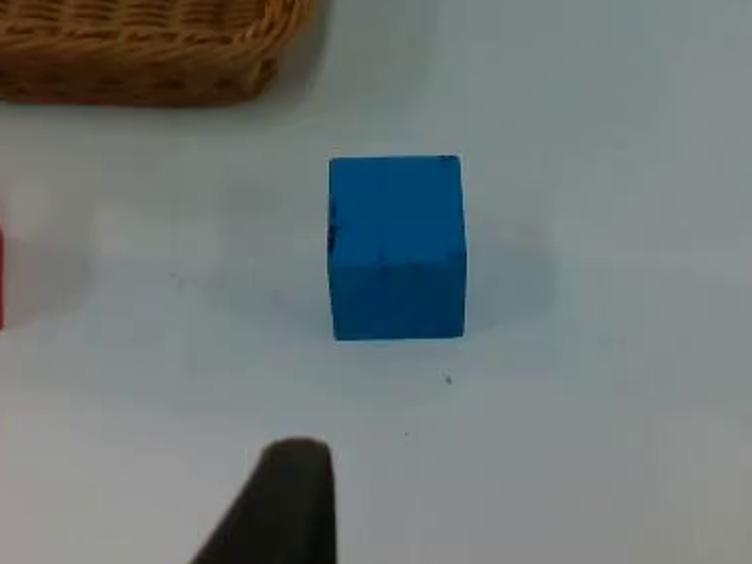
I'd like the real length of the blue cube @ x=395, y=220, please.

approx. 6.8 centimeters

